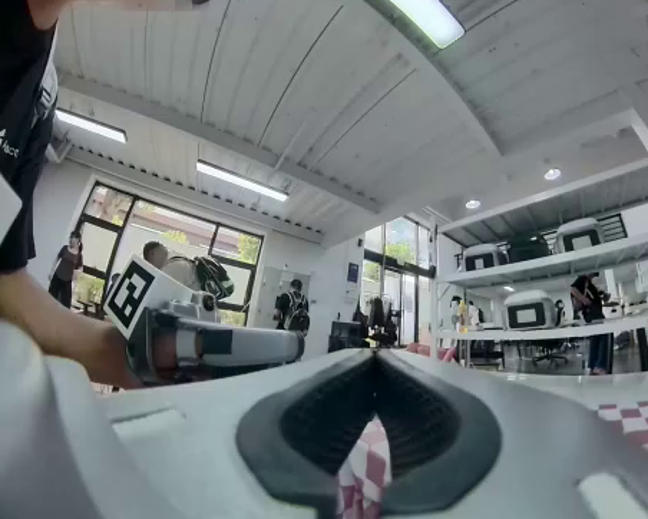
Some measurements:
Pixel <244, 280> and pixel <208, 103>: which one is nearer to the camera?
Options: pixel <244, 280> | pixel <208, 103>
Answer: pixel <208, 103>
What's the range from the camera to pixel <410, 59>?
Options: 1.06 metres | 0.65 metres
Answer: 1.06 metres
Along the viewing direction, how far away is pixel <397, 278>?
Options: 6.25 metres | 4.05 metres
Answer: 6.25 metres
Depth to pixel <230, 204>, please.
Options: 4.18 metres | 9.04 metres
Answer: 4.18 metres
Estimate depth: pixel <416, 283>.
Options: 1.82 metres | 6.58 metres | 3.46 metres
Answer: 6.58 metres
